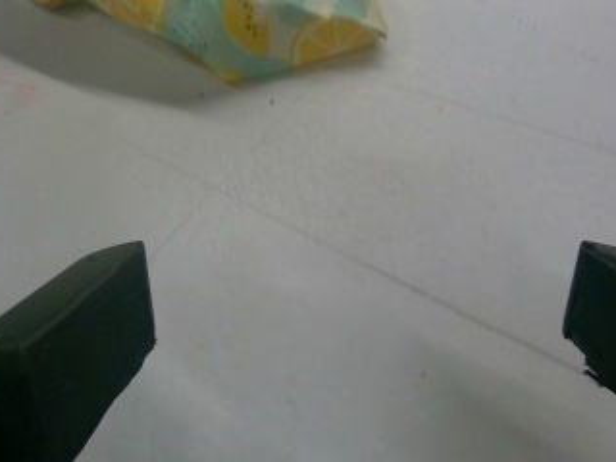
For this image, is the camera closer to the point at (264, 245) or not, when compared with the point at (258, 128)? (Y/N) Answer: Y
Camera-to-cloth at (268, 33) range? Answer: 0.204 meters
Find the distance between the point at (164, 430) and the camera. Answer: 0.135 meters
Depth of the point at (133, 428) from the viewer? Answer: 0.137 meters
nearer the camera? the point at (52, 74) or the point at (24, 189) Answer: the point at (24, 189)
I'd like the distance from the camera to the point at (166, 74). Answer: 0.235 meters
Between the cloth at (268, 33) and the point at (258, 128), how far is it? Answer: 0.047 meters
